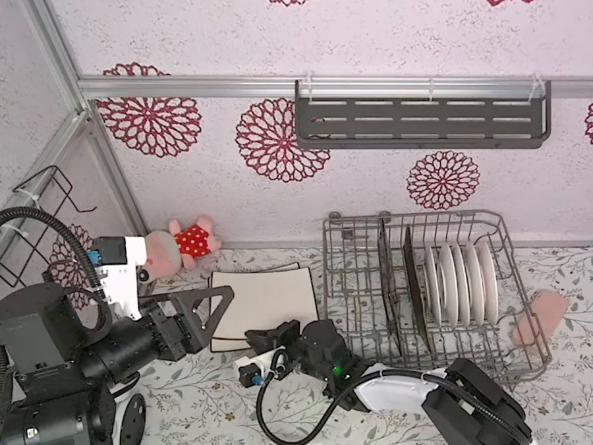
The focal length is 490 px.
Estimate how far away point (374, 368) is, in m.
0.792
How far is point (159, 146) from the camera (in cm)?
106.2
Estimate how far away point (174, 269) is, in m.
1.152
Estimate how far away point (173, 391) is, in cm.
98.0
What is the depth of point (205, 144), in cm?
105.9
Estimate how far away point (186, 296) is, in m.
0.523
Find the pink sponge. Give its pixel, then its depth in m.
(547, 306), 1.096 m
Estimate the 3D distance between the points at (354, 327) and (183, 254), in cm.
44.4
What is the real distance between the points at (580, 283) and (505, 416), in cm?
64.7
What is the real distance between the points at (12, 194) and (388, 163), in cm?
71.6
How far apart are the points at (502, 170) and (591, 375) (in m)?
0.490
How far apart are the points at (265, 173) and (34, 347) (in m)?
0.767
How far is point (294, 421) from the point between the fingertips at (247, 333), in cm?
19.1
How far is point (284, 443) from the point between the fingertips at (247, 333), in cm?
23.0
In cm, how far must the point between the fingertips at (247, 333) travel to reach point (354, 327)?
24.4
